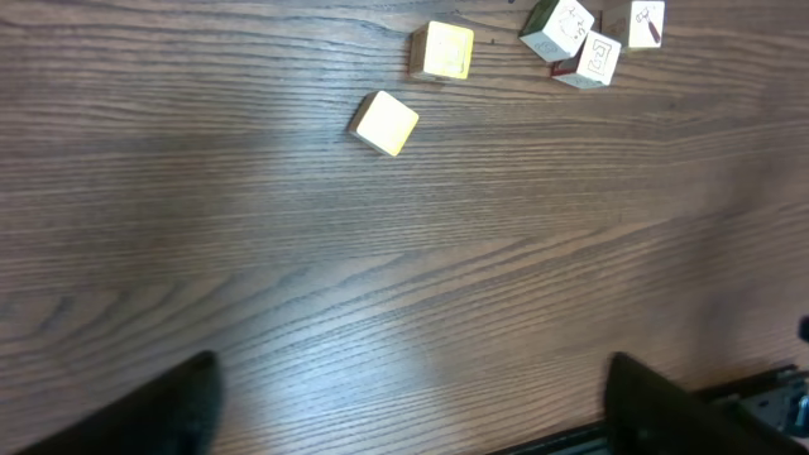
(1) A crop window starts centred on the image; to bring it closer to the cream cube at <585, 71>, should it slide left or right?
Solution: right
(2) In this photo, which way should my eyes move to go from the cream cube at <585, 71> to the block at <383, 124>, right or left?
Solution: left
